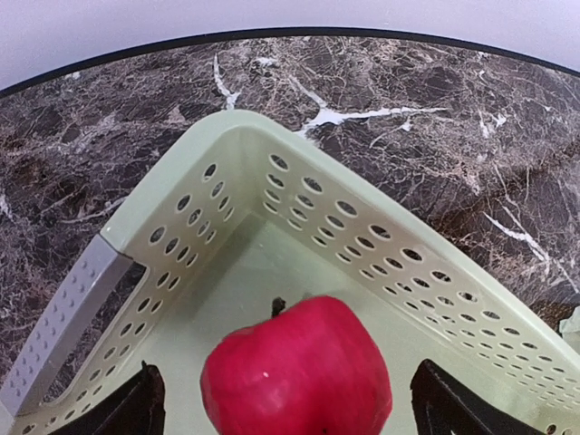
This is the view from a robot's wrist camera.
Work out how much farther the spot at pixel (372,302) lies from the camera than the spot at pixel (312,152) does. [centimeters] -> With the spot at pixel (312,152) set to zero depth, the spot at pixel (372,302) sits at 6.6 cm.
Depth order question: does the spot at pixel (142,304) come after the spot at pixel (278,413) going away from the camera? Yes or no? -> yes
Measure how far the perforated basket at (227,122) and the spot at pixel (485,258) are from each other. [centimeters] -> The distance of the perforated basket at (227,122) from the spot at pixel (485,258) is about 18.6 cm.
